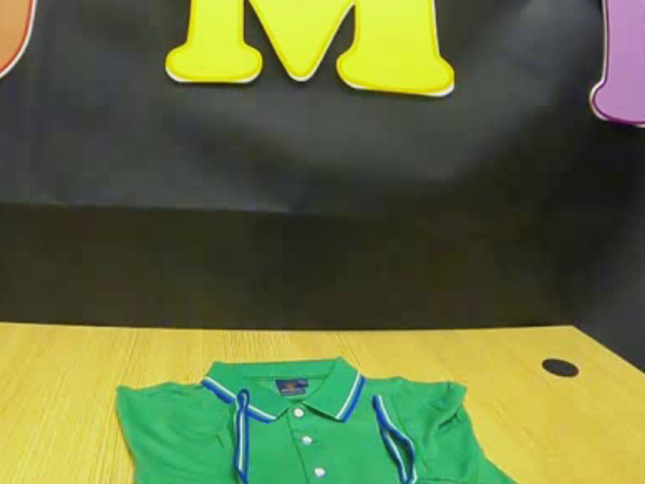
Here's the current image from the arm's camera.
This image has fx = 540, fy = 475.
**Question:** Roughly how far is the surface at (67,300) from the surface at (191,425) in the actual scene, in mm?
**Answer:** 293 mm

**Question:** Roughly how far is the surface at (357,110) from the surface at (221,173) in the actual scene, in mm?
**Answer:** 180 mm

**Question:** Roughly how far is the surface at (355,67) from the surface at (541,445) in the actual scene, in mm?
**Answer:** 494 mm

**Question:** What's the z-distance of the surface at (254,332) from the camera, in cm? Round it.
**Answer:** 66 cm

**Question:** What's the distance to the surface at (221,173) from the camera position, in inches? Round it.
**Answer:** 23 in

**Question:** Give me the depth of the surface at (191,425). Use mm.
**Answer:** 417 mm

